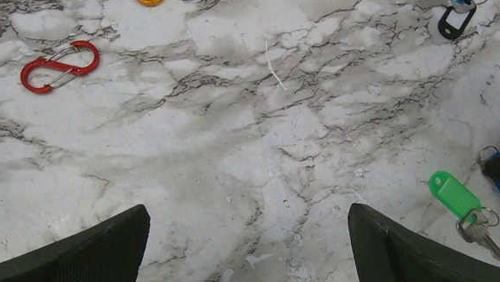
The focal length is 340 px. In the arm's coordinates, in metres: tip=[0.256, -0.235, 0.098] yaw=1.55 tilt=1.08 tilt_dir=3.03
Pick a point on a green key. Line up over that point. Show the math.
Green key: pixel (447, 189)
Where the gripper would land: (232, 222)
Offset right in the image ≈ 0.165 m
Offset up in the image ≈ 0.025 m
Image right, in the arm's axes = (cos(yaw), sin(yaw)) = (cos(1.55), sin(1.55)) = (0.021, 1.000)
Image up, in the arm's axes = (-sin(yaw), cos(yaw)) = (-1.000, 0.021)
Move = offset right × image right + offset up × image up = 0.165 × (0.021, 1.000) + 0.025 × (-1.000, 0.021) = (-0.022, 0.166) m
Goal = tip + move = (0.256, -0.235) + (-0.022, 0.166) = (0.234, -0.069) m
Length of the move = √((-0.022)² + 0.166²) = 0.167 m
Lined up to begin with (within 0.02 m)? 0.167 ≥ 0.02, so no
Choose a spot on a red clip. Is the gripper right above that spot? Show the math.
Red clip: pixel (42, 62)
Where the gripper would land: (232, 222)
Offset right in the image ≈ -0.128 m
Offset up in the image ≈ 0.101 m
Image right, in the arm's axes = (cos(yaw), sin(yaw)) = (cos(1.55), sin(1.55)) = (0.021, 1.000)
Image up, in the arm's axes = (-sin(yaw), cos(yaw)) = (-1.000, 0.021)
Move = offset right × image right + offset up × image up = -0.128 × (0.021, 1.000) + 0.101 × (-1.000, 0.021) = (-0.104, -0.126) m
Goal = tip + move = (0.256, -0.235) + (-0.104, -0.126) = (0.152, -0.361) m
Length of the move = √((-0.104)² + (-0.126)²) = 0.163 m
Lined up (within 0.02 m)? 0.163 ≥ 0.02, so no
